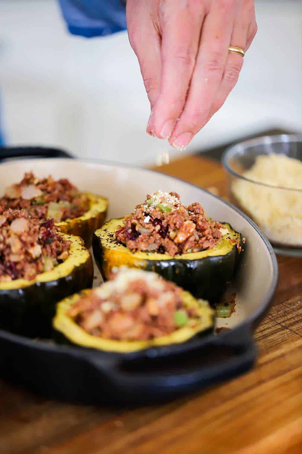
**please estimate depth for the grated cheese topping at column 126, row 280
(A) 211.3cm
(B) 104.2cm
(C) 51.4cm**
(C) 51.4cm

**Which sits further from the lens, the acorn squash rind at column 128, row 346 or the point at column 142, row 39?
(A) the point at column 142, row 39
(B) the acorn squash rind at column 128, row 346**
(A) the point at column 142, row 39

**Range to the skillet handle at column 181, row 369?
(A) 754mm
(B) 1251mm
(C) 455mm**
(C) 455mm

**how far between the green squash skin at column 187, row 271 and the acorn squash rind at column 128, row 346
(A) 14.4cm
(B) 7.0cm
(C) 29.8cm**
(A) 14.4cm

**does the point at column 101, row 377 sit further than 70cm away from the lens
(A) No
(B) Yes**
(A) No

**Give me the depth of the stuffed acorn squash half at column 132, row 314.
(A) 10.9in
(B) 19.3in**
(B) 19.3in

